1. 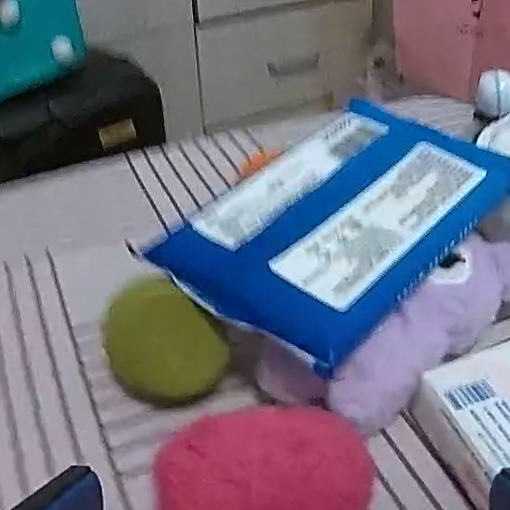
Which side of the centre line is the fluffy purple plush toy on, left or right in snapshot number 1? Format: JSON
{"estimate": "right"}

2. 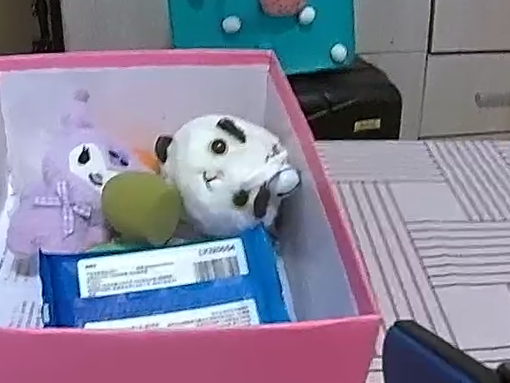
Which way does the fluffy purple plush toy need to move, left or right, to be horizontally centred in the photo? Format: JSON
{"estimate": "right"}

